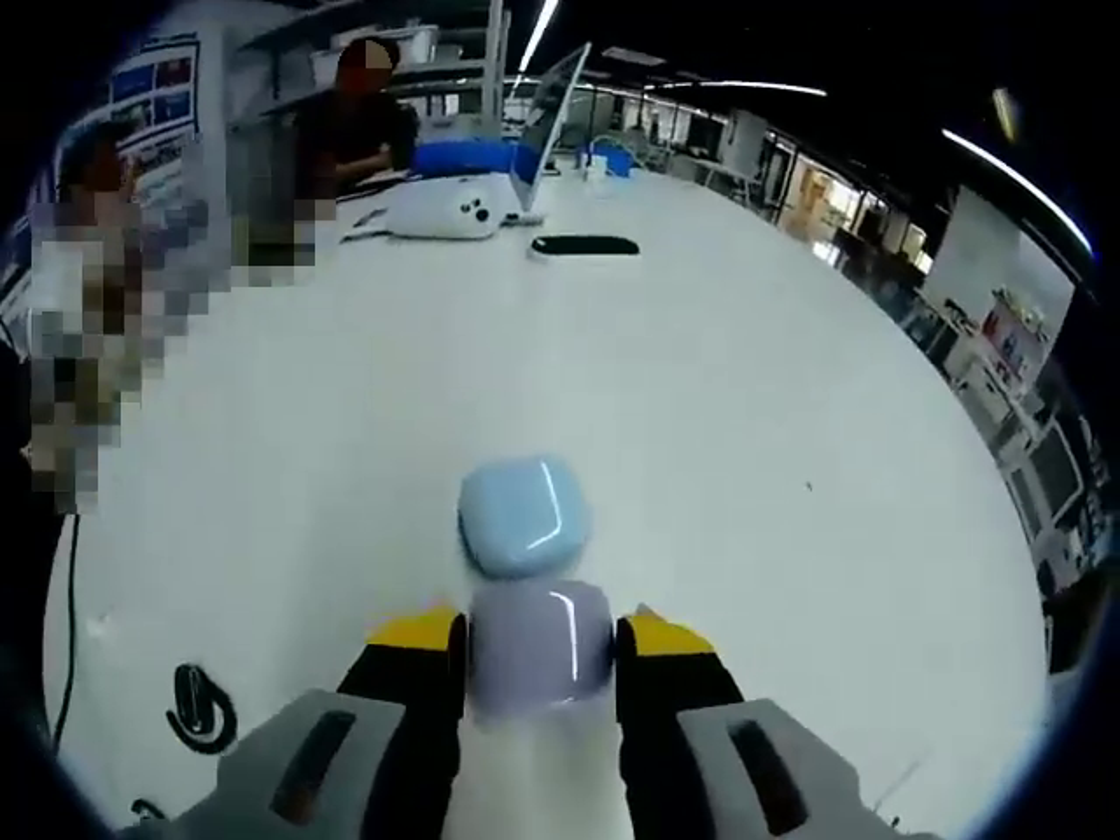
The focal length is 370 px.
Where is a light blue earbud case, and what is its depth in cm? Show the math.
Location: (522, 513)
Edges: (457, 527), (589, 509)
Size in pixels = √((589 − 457)² + (527 − 509)²) = 133 px
True size ≈ 5.2 cm
Depth = focal length × true size ÷ size in pixels = 370 × 5.2 ÷ 133 = 14.5 cm
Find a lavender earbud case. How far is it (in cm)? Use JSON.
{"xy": [539, 646], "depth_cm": 9.6}
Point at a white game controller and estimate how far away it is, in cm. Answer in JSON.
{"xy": [452, 210], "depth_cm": 33.4}
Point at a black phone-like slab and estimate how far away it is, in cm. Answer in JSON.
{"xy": [585, 247], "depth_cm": 33.2}
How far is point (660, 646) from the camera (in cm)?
8.4
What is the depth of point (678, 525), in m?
0.160
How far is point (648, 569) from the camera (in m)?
0.145
